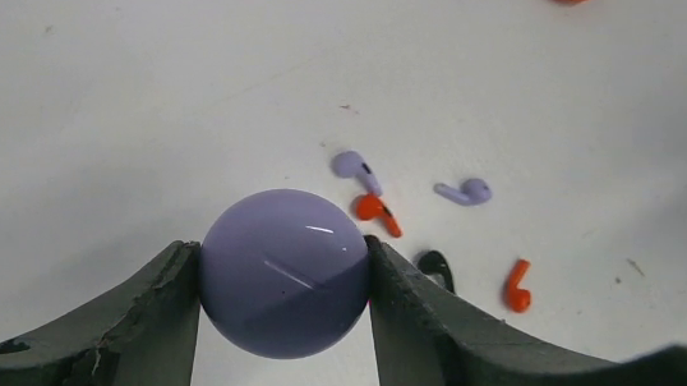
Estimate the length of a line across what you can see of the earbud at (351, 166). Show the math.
Actual span: about 2.7 cm
Endpoints: (334, 157), (376, 179)
Span in the image = sqrt((376 - 334)^2 + (179 - 157)^2) = 47 px
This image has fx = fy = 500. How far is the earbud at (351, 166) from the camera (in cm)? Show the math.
Distance = focal length * actual span / span in the image = 500 * 2.7 / 47 = 28.7 cm
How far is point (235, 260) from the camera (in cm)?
13.2
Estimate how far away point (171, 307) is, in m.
0.112
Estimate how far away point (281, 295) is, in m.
0.130
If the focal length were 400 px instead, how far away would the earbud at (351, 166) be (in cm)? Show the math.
Distance = focal length * actual span / span in the image = 400 * 2.7 / 47 = 23.0 cm
